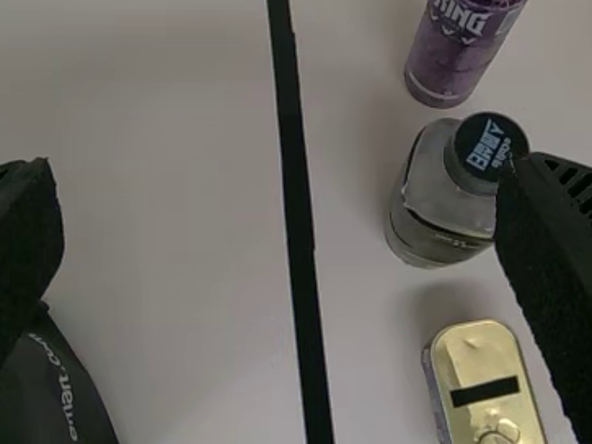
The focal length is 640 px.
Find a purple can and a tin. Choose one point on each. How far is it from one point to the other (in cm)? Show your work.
Purple can: at (467, 20), depth ≈ 38.7 cm
Tin: at (486, 408), depth ≈ 38.1 cm
Offset across the image ≈ 23.3 cm
Depth offset = 38.7 - 38.1 = 0.6 cm
Straight-line distance = √(offset across the image² + depth offset²) = √(23.3² + 0.6²) = 23.3 cm
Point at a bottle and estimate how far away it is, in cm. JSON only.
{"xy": [444, 201], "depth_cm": 34.0}
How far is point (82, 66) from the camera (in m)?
0.502
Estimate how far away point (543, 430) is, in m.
0.380
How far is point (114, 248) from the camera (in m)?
0.450
